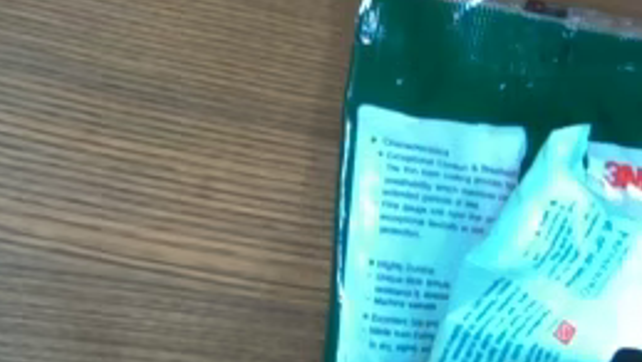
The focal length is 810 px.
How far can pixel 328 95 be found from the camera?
247mm

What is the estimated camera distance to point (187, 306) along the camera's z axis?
231 mm

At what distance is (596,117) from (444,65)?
0.05 meters

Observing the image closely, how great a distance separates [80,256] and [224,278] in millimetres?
42

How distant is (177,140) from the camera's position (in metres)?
0.23

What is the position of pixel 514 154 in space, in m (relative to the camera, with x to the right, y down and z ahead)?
(0.056, -0.008, 0.253)

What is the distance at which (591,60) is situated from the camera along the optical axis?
0.882ft

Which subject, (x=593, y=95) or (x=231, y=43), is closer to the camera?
(x=231, y=43)

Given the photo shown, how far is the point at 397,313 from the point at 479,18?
9.5cm

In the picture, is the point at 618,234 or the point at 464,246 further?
the point at 464,246

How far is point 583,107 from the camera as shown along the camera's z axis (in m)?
0.26

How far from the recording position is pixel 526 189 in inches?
9.16

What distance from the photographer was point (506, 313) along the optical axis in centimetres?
21.7

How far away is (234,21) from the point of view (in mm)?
240

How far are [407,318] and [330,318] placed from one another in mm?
22

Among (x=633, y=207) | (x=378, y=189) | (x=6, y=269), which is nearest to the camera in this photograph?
(x=6, y=269)

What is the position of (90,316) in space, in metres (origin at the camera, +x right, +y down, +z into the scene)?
(-0.065, 0.038, 0.223)

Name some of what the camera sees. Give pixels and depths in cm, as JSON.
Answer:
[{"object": "green packet", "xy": [554, 63], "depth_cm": 26.4}]
